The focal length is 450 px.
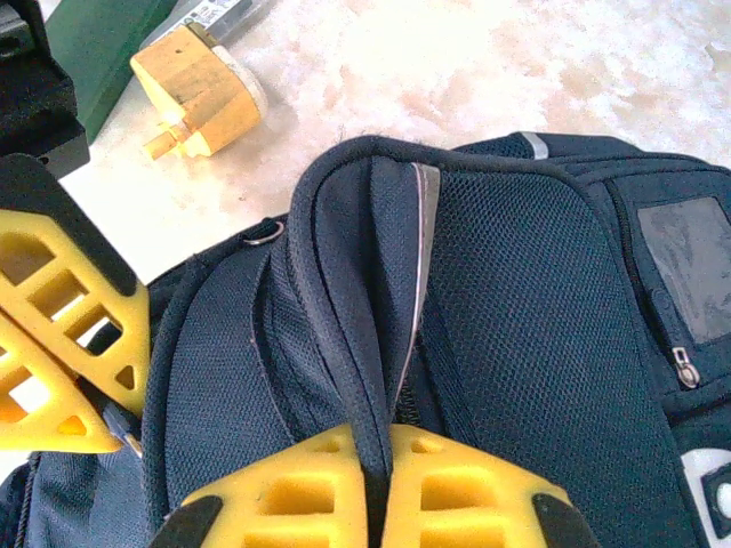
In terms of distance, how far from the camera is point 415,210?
99mm

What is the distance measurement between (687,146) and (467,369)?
1.244 ft

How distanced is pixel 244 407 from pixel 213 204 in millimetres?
263

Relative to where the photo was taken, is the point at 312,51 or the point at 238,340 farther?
the point at 312,51

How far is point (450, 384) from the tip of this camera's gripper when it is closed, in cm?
3.0

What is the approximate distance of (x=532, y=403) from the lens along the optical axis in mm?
118

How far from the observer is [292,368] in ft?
0.341

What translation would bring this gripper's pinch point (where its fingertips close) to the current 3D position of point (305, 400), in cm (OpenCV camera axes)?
(-1.4, -0.8, 0.9)

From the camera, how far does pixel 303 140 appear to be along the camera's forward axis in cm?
35.7

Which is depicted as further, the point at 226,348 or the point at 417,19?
the point at 417,19

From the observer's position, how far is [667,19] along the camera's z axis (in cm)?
42.5

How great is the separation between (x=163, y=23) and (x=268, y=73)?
3.88 inches

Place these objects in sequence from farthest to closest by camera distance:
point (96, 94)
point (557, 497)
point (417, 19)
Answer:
point (417, 19)
point (96, 94)
point (557, 497)

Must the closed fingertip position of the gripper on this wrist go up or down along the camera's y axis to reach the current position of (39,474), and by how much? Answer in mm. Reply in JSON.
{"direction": "down", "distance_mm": 23}

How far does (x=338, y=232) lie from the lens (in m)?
0.090

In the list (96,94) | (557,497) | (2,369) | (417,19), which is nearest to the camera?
(557,497)

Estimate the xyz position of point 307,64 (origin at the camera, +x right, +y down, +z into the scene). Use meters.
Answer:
(-0.050, -0.185, 0.386)

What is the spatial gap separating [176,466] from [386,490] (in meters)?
0.051

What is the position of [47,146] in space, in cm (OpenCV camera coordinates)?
(-9.5, -4.0, 13.3)

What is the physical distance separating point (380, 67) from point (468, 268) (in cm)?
32.5

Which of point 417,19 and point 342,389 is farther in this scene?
point 417,19

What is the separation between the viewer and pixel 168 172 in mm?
341

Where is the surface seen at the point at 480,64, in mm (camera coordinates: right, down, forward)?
(101, -189, 394)

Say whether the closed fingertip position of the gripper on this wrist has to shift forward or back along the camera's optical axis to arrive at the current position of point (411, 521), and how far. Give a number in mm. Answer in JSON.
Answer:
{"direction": "back", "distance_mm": 35}

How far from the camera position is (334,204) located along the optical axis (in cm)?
9.1

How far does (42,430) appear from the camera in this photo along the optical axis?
0.333 feet

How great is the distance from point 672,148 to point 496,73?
0.524ft
